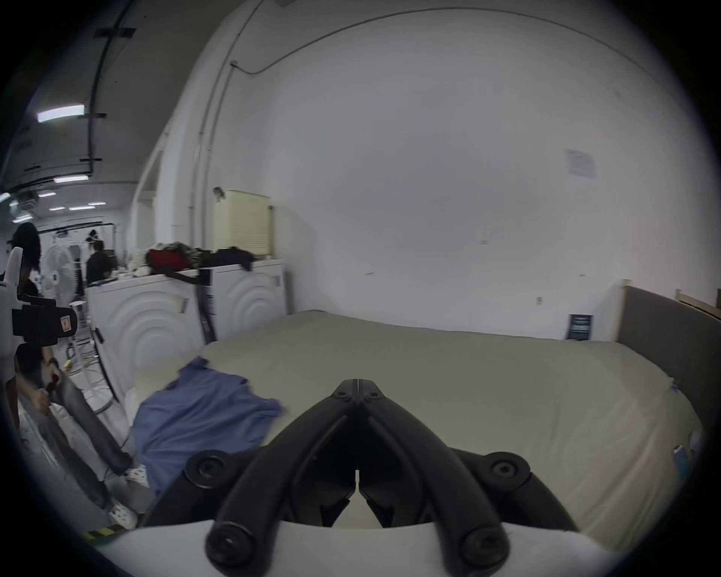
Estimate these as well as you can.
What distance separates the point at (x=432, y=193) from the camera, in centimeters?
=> 102.9 cm.
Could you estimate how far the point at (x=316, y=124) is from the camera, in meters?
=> 1.251 m.
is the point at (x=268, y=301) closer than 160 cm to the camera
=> Yes.
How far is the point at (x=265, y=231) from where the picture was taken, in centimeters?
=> 143.3 cm.
